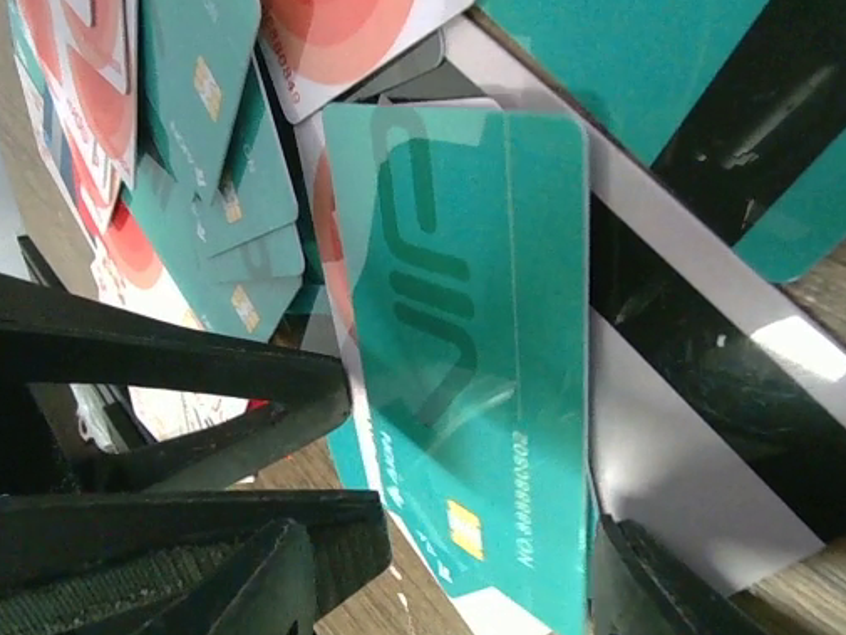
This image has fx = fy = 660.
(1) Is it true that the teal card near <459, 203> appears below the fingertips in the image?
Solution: no
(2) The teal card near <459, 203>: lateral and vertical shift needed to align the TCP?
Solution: right: 0 millimeters, up: 47 millimeters
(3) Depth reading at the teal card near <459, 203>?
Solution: 92 millimeters
